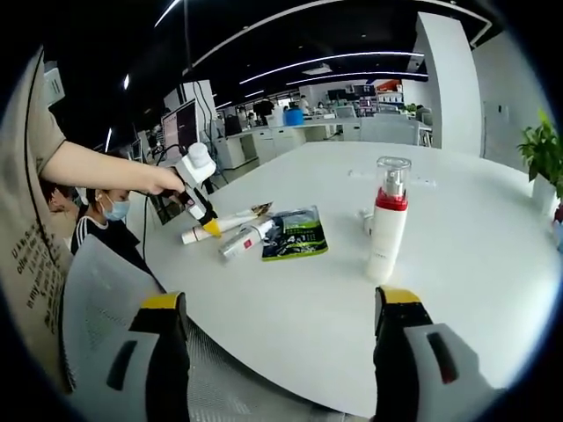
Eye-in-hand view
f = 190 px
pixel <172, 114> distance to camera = 0.637 m.
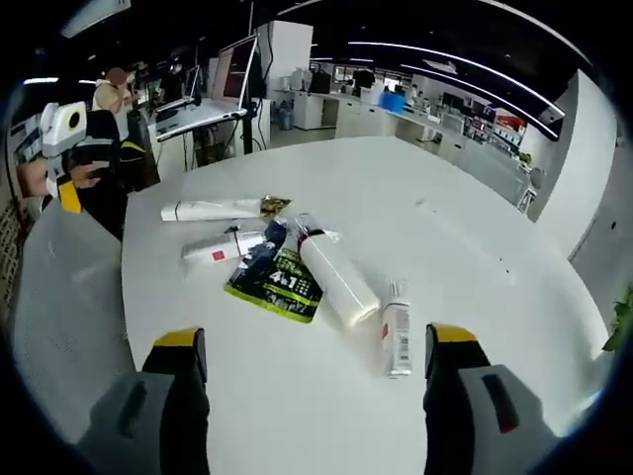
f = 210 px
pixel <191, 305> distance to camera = 0.210 m.
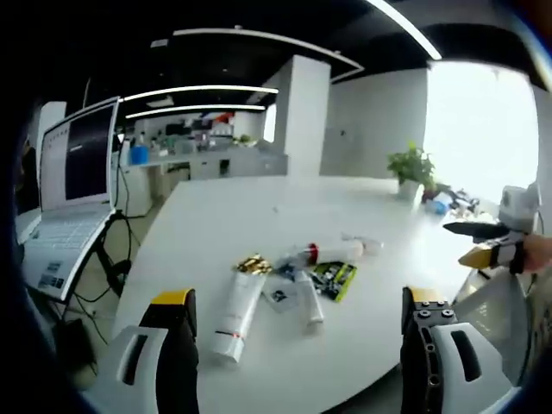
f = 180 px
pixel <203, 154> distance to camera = 2.181 m.
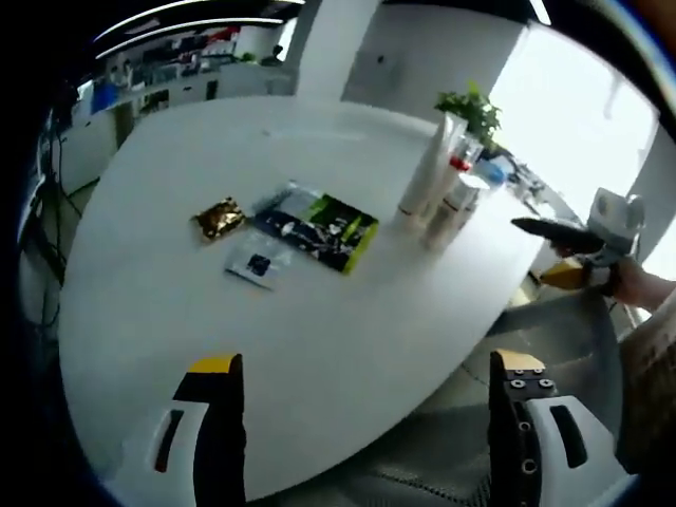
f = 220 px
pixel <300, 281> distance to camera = 0.224 m.
